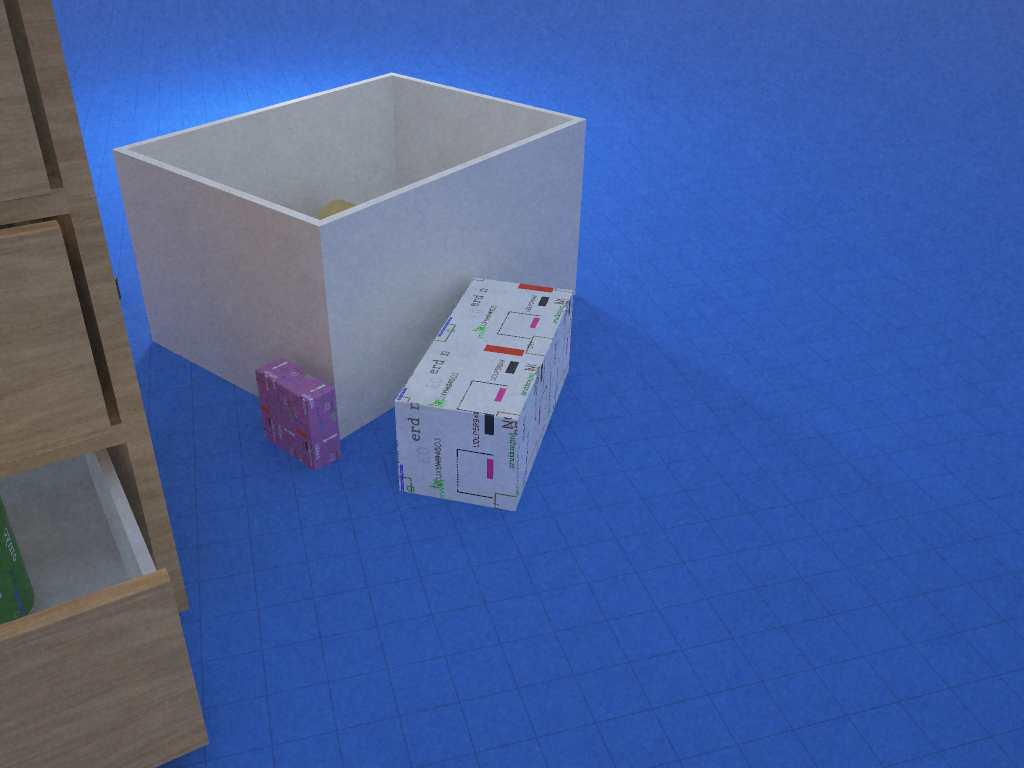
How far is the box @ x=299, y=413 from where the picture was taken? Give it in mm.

Maybe 839mm.

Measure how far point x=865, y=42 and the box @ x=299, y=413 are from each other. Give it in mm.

Straight line: 2102mm.

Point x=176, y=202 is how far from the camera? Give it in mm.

I'd estimate 907mm.

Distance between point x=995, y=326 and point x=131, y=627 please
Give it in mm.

Best guess: 1014mm.

